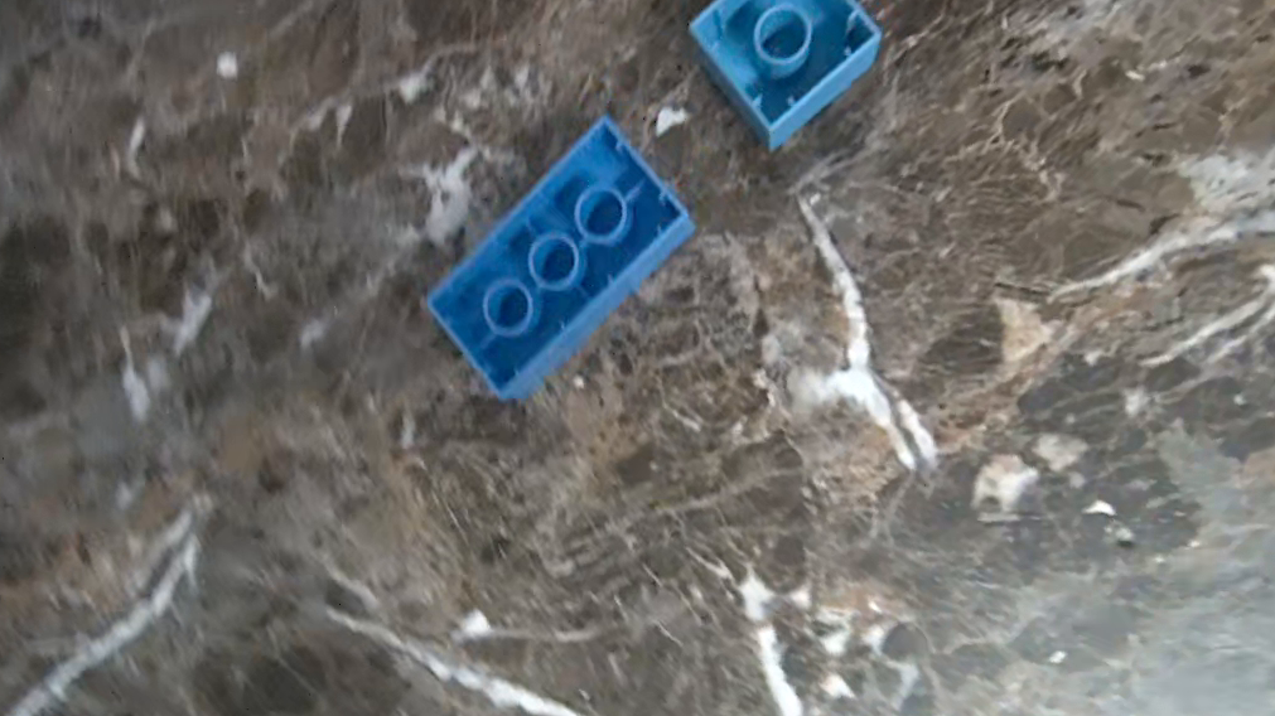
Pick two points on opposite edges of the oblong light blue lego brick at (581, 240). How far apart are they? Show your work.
Actual size ~ 6.5 cm
Edges: (466, 356), (651, 172)
Size in pixels = sqrt((651 - 466)**2 + (356 - 172)**2) = 261 px
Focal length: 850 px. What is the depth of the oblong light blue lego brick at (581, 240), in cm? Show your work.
Depth = focal length * actual size / size in pixels = 850 * 6.5 / 261 = 21.2 cm
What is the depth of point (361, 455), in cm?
25.0
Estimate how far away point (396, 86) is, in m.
0.24
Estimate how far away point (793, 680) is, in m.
0.22
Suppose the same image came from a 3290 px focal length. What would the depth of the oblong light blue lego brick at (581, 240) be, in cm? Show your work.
Depth = focal length * actual size / size in pixels = 3290 * 6.5 / 261 = 81.9 cm
